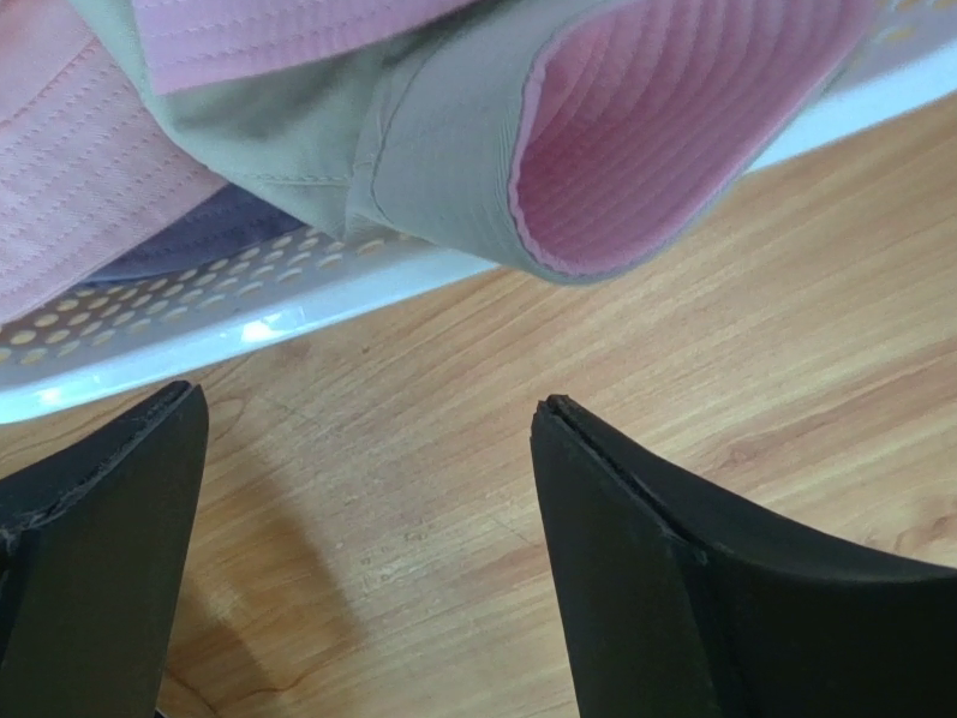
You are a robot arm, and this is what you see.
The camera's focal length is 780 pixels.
As the camera sees it, are both 'the gripper isn't left of the pink hat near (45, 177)' and 'the pink hat isn't right of the gripper' true?
A) no
B) yes
B
Is the horizontal gap from the pink hat to the right edge bigger than half the image width?
A) no
B) yes
B
